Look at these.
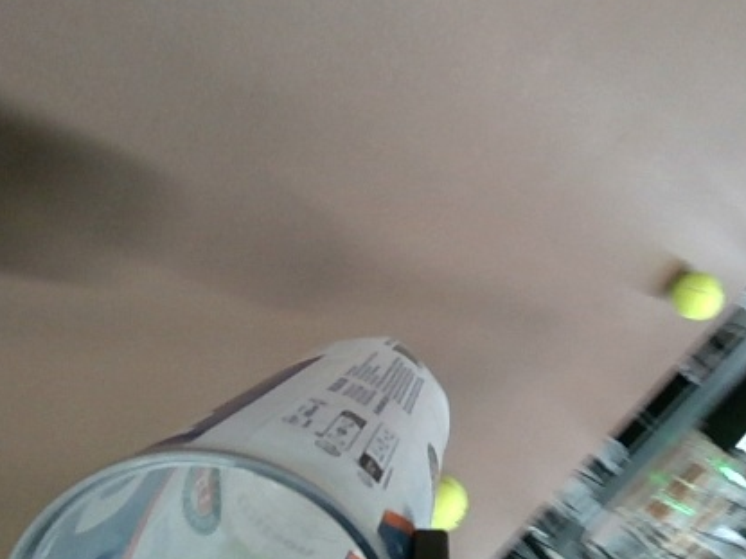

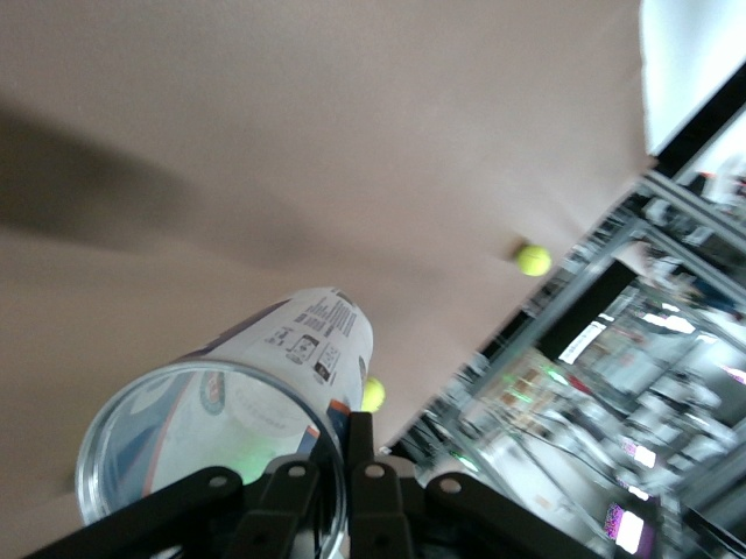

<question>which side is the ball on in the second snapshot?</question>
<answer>right</answer>
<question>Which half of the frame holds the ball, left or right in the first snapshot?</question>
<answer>right</answer>
